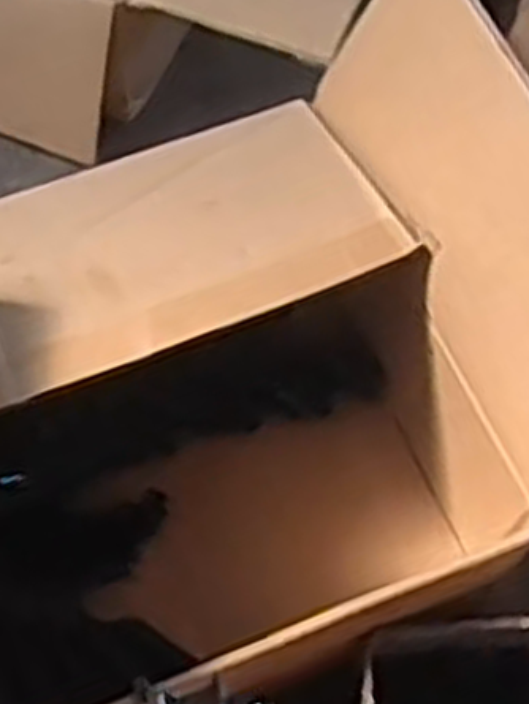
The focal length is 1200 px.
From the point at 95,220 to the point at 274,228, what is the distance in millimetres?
98

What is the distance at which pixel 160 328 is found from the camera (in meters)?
0.611

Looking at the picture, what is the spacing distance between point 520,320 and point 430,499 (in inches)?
7.43

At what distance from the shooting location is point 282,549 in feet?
2.416

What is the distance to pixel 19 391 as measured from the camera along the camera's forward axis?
0.585 m

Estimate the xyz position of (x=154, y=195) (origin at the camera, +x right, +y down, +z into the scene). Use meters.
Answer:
(-0.060, -0.086, 0.659)

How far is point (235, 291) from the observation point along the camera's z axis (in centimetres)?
62.3

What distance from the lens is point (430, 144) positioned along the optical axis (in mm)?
620

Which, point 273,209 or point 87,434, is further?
point 87,434

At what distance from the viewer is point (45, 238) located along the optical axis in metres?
0.644

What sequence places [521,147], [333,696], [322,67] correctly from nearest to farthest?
[521,147] < [333,696] < [322,67]

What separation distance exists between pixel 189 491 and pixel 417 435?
141 mm

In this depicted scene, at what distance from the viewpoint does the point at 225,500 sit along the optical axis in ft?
2.412

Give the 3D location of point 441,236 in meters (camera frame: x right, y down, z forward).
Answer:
(0.090, -0.060, 0.624)

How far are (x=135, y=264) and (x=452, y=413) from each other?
18.8 cm

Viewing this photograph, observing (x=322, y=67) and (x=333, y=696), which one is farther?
(x=322, y=67)

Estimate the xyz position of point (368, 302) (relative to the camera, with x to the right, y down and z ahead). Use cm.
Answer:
(6.3, -3.1, 75.2)

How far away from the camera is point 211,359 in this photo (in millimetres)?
744

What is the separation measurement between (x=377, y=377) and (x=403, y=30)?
225 millimetres

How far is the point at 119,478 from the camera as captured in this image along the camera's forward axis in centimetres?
71.8

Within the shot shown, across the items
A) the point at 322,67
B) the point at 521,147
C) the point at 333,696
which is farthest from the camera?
the point at 322,67

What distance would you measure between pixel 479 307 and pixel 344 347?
0.154m

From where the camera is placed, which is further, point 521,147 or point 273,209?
point 273,209
